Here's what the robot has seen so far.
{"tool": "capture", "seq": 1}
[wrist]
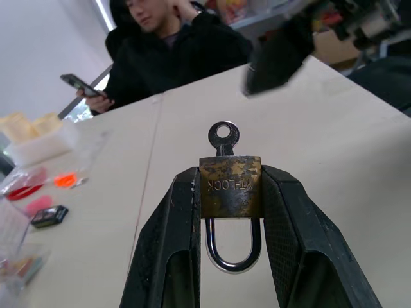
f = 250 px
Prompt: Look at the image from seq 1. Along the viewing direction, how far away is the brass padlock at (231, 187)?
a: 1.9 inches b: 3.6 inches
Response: b

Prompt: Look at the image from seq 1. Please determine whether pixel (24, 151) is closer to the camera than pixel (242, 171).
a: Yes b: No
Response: b

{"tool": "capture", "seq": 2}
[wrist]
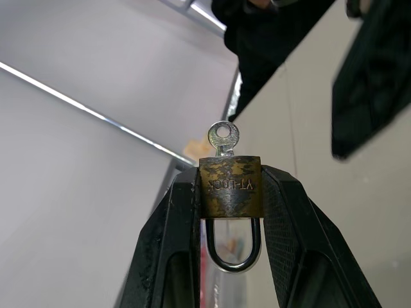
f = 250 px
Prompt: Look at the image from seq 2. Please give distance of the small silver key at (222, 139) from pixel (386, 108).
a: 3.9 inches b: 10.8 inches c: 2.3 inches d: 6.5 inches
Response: c

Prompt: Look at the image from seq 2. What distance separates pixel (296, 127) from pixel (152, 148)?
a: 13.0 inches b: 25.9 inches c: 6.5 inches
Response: b

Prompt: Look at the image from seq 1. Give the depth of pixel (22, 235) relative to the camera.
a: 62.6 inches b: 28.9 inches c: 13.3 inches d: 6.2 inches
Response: c

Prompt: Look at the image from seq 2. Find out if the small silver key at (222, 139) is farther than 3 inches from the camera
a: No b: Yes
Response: b

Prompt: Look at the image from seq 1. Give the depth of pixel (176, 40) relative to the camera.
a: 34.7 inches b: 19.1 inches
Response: a

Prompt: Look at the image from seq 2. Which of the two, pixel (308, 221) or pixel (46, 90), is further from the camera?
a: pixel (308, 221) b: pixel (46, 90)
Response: b

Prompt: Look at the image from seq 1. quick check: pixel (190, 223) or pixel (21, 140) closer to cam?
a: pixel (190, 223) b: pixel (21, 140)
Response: a

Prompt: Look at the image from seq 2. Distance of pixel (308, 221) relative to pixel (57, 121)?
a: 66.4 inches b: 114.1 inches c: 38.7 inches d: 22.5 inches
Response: c

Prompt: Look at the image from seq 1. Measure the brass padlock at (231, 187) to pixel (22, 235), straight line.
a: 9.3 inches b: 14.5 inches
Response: b

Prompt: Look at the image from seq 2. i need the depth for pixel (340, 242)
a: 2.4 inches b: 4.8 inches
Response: a

